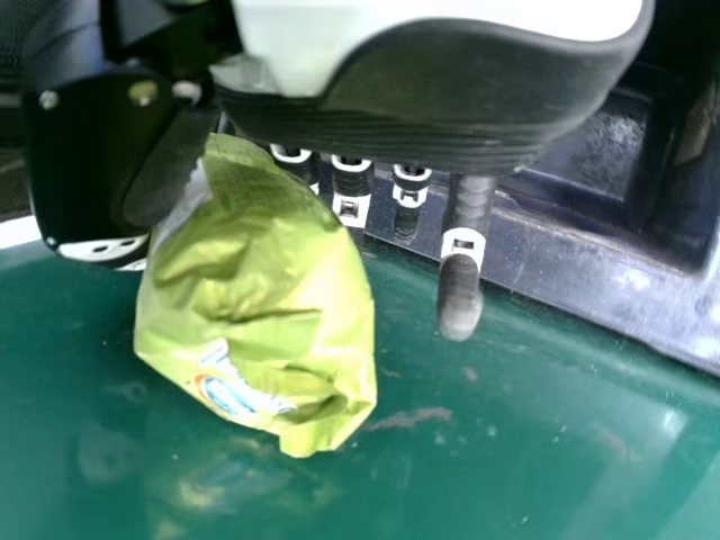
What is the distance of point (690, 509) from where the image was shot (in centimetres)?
9.9

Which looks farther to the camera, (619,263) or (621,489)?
(619,263)

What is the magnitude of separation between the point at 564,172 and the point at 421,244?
13.33 inches

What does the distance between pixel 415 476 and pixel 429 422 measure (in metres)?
0.021

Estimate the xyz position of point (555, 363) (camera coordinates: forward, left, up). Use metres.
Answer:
(0.163, -0.067, -0.041)

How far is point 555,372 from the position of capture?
0.157 m

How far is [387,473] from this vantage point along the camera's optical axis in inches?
3.90

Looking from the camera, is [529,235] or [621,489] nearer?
[621,489]

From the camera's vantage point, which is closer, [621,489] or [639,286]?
[621,489]

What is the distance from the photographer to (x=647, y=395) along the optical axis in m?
0.154

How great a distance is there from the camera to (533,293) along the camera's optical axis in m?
0.213

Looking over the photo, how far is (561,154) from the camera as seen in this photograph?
1.612 ft

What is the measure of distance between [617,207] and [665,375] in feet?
1.104

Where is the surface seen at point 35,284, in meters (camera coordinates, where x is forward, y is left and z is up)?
(0.120, 0.129, -0.007)

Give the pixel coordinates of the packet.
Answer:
(264, 305)

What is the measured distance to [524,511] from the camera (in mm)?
95

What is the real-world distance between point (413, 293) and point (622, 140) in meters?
0.390

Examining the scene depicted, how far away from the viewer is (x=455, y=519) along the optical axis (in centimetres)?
9.0
